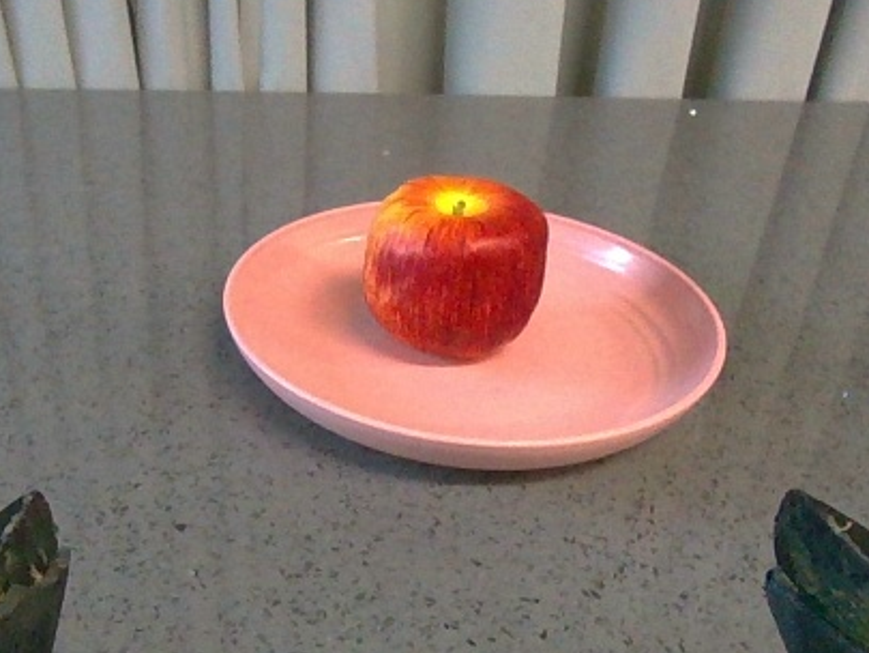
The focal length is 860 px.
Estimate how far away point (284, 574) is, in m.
0.251
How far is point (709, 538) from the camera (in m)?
0.269
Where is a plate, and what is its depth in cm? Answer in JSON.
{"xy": [614, 366], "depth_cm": 34.1}
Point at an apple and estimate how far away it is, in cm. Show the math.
Pixel: (455, 265)
Opposite edges: (447, 357), (462, 177)
Span in the image = √((462 − 447)² + (357 − 177)²) = 181 px
Physical span ≈ 7.1 cm
Depth = focal length × physical span ÷ span in the image = 860 × 7.1 ÷ 181 = 33.7 cm
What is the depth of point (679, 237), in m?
0.481
